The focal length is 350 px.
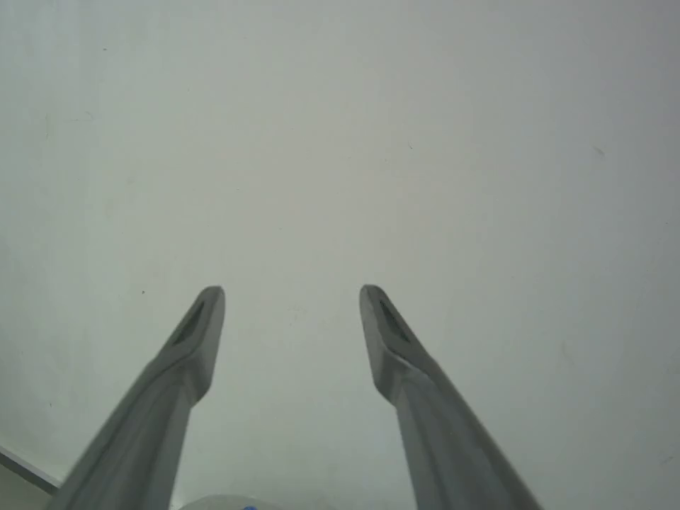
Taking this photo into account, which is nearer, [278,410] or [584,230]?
[584,230]

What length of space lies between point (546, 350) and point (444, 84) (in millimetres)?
334

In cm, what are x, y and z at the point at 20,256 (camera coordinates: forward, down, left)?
(74.9, 0.2, 77.0)

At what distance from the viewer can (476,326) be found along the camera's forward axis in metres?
0.44

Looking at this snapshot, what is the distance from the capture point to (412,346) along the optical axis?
0.268 ft

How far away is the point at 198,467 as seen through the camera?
0.62 metres

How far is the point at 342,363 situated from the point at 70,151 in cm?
68.5

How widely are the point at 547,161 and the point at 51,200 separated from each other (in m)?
0.90

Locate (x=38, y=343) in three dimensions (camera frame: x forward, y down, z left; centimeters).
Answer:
(75.4, 21.6, 73.3)

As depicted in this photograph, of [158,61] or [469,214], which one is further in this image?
[158,61]

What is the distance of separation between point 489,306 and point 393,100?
281mm

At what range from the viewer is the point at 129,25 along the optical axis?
573 mm

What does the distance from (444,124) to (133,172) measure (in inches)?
20.75

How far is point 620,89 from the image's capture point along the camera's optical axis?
37.8 centimetres

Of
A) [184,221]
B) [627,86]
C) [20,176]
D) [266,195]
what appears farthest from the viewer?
[20,176]

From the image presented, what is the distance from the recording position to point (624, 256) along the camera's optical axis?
0.39 meters

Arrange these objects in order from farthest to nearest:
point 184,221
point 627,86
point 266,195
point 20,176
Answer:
1. point 20,176
2. point 184,221
3. point 266,195
4. point 627,86

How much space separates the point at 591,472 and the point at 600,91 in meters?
0.43

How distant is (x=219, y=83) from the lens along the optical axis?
0.53m

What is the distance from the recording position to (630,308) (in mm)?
389

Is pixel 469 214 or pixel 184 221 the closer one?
pixel 469 214

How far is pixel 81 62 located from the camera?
2.039ft

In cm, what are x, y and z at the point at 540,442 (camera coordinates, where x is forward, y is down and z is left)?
(42.6, 22.7, -24.2)
